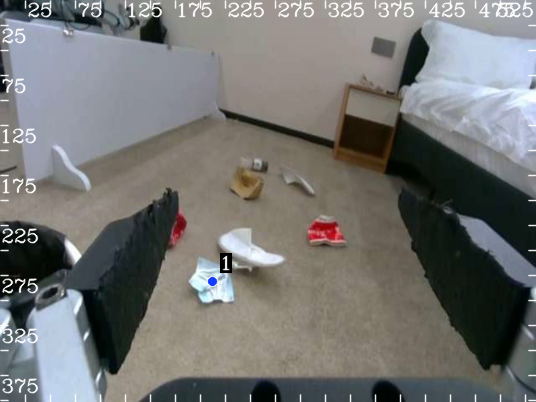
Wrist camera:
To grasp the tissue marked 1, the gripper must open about 4.7 inches.
